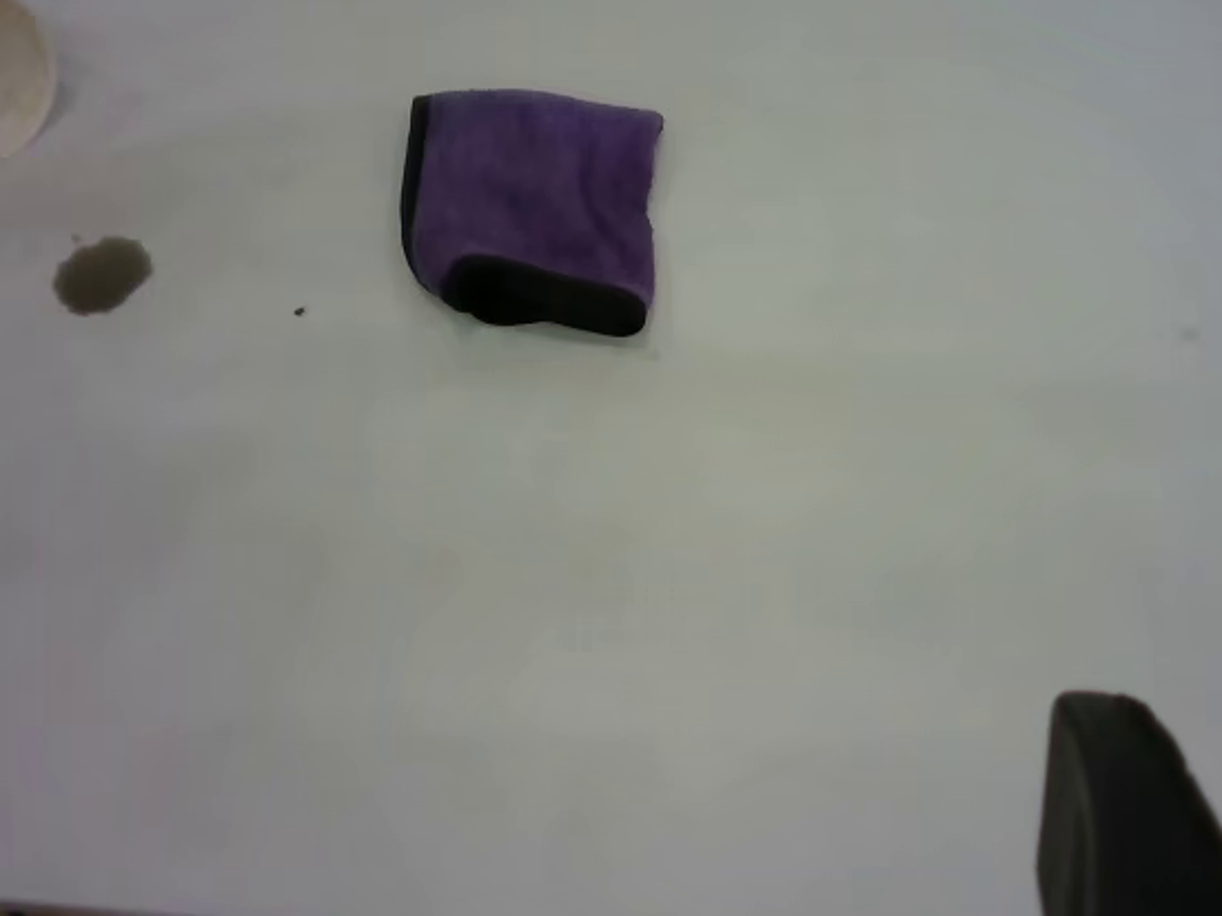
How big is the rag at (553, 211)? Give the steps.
Physical span ≈ 10.7 cm
Edge pixels: (403, 197), (648, 220)
Span in pixels = √((648 − 403)² + (220 − 197)²) = 246 px
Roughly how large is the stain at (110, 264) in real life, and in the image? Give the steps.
Physical span ≈ 4.1 cm
Edge pixels: (67, 308), (136, 239)
Span in pixels = √((136 − 67)² + (308 − 239)²) = 98 px
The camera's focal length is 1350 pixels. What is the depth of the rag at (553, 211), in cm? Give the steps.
Distance from the camera = focal length × physical span / span in pixels = 1350 × 10.7 / 246 = 58.7 cm
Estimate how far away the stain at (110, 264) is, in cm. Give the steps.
Distance from the camera = focal length × physical span / span in pixels = 1350 × 4.1 / 98 = 56.5 cm
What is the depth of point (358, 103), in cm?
62.4
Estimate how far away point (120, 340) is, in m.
0.559
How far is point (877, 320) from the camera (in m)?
0.564
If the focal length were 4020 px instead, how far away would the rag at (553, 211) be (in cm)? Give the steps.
Distance from the camera = focal length × physical span / span in pixels = 4020 × 10.7 / 246 = 174.9 cm
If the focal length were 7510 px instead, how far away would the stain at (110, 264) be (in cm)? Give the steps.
Distance from the camera = focal length × physical span / span in pixels = 7510 × 4.1 / 98 = 314.2 cm
